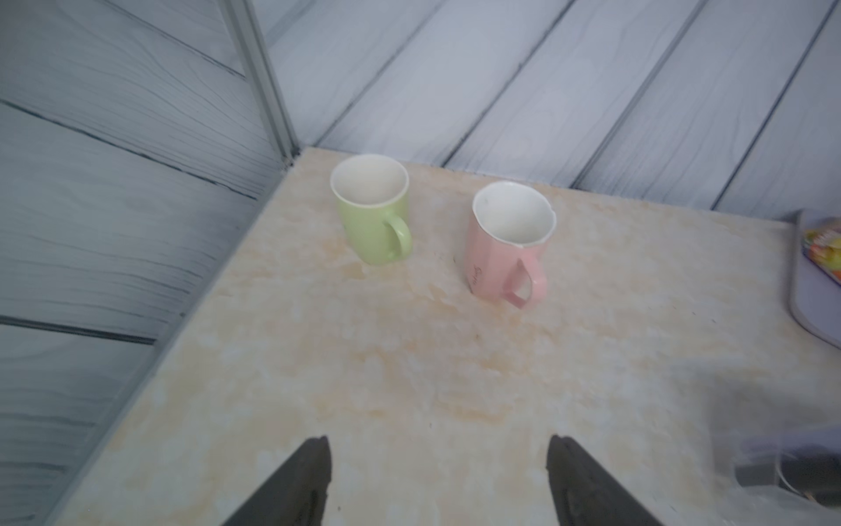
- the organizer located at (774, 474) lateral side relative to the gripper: Right.
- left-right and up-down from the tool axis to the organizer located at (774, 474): Right 10 in; down 5 in.
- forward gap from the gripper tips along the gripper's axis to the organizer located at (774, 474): 3 in.
